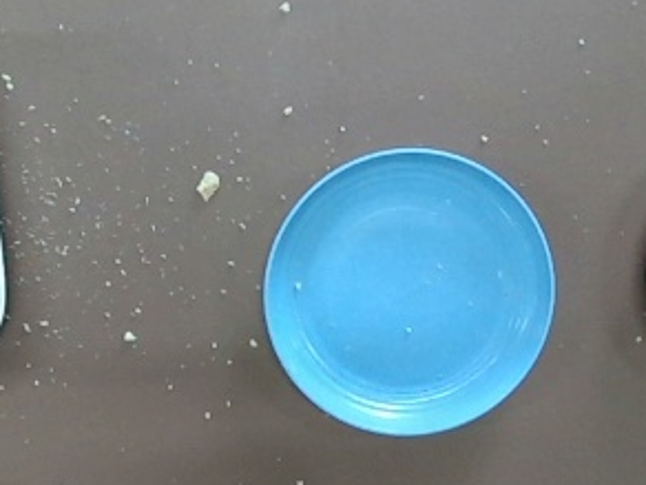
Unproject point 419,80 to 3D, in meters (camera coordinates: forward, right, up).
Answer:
(0.592, 0.065, 0.109)

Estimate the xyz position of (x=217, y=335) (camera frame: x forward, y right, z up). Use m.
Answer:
(0.605, -0.075, -0.066)

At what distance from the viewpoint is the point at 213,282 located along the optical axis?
601 mm

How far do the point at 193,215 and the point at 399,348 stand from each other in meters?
0.171

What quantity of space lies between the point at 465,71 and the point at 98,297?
0.980 ft

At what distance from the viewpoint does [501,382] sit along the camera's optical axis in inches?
23.44

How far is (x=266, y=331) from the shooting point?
0.606m

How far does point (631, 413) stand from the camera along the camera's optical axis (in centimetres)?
62.3

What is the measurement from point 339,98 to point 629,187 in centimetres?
21.0

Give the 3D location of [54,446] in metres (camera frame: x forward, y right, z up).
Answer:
(0.609, -0.196, -0.148)

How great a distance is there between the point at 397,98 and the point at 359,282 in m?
0.128

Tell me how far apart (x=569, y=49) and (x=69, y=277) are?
14.92 inches

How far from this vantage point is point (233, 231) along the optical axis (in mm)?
598

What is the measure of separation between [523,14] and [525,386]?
0.847 feet

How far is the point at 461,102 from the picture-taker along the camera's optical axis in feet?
1.951

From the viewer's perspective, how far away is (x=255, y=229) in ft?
1.962

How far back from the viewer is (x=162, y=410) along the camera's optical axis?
0.609 m

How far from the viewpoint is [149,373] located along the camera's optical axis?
23.85 inches
